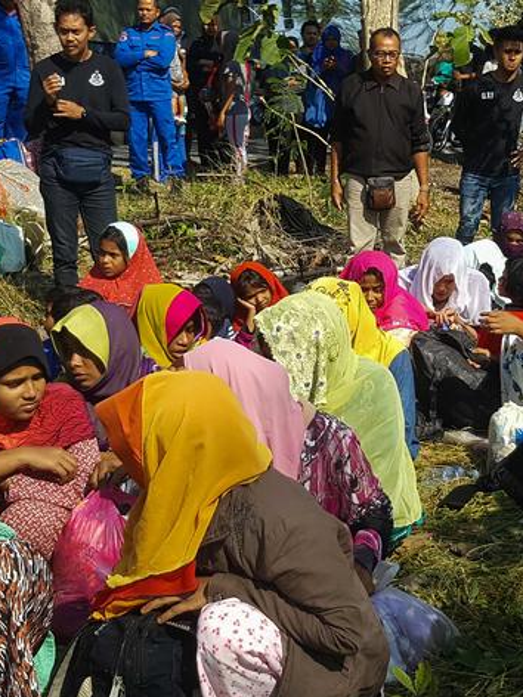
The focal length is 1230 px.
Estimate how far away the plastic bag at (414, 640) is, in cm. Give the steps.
Edges: (378, 589), (394, 681)
Real size: about 28.8 cm
Size in pixels = sqrt((394 - 378)^2 + (681 - 589)^2) = 93 px
Depth = focal length * real size / size in pixels = 1230 * 28.8 / 93 = 380.9 cm
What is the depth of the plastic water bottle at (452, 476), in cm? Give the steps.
Edges: (419, 477), (477, 471)
Real size: about 27.8 cm
Size in pixels = sqrt((477 - 419)^2 + (477 - 471)^2) = 58 px
Depth = focal length * real size / size in pixels = 1230 * 27.8 / 58 = 589.6 cm
